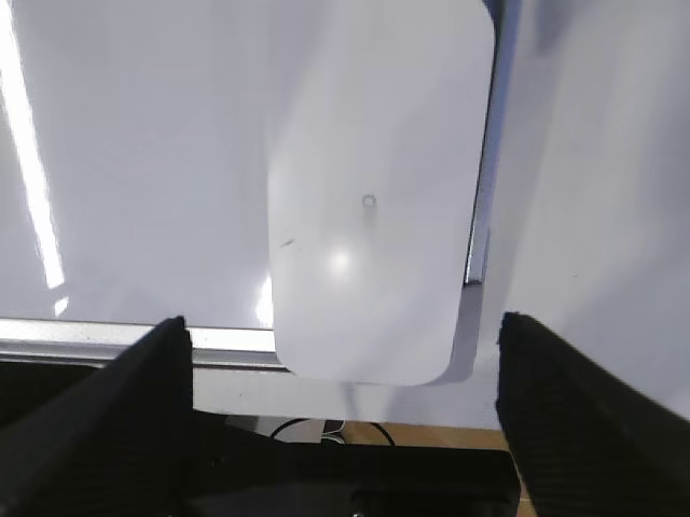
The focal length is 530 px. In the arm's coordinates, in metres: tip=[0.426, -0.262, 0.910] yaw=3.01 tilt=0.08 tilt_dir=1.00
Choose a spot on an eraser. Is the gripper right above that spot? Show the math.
Eraser: at (377, 194)
Where the gripper would land: (345, 241)
Offset right in the picture ~ 0.010 m
Offset up in the picture ~ 0.015 m
Picture right, in the arm's axes = (cos(yaw), sin(yaw)) = (cos(3.01), sin(3.01)) = (-0.991, 0.131)
Picture up, in the arm's axes = (-sin(yaw), cos(yaw)) = (-0.131, -0.991)
Move = offset right * picture right + offset up * picture up = 0.010 * (-0.991, 0.131) + 0.015 * (-0.131, -0.991) = (-0.012, -0.014) m
New position = tip + move = (0.426, -0.262) + (-0.012, -0.014) = (0.414, -0.276) m
Distance to move = sqrt((-0.012)**2 + (-0.014)**2) = 0.018 m
Lined up (within 0.02 m)? 0.018 < 0.02, so yes
